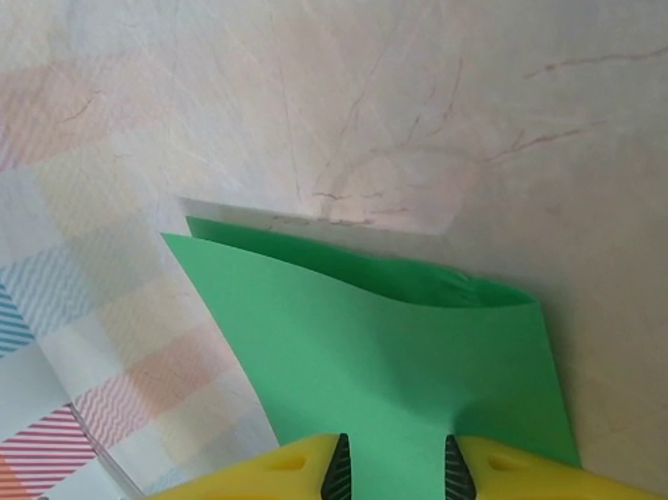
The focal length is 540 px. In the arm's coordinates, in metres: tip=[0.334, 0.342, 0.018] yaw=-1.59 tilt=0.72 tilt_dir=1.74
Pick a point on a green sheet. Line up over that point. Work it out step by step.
Green sheet: at (395, 353)
Where the gripper would land: (425, 435)
Gap right in the image ≈ -0.005 m
Gap up in the image ≈ 0.017 m
Image right, in the arm's axes = (cos(yaw), sin(yaw)) = (cos(-1.59), sin(-1.59)) = (-0.019, -1.000)
Image up, in the arm's axes = (-sin(yaw), cos(yaw)) = (1.000, -0.019)
Move = gap right × image right + gap up × image up = -0.005 × (-0.019, -1.000) + 0.017 × (1.000, -0.019) = (0.017, 0.005) m
Goal = tip + move = (0.334, 0.342) + (0.017, 0.005) = (0.351, 0.347) m
Distance to move = √(0.017² + 0.005²) = 0.018 m
Lined up before moving (within 0.02 m)? 0.018 < 0.02, so yes
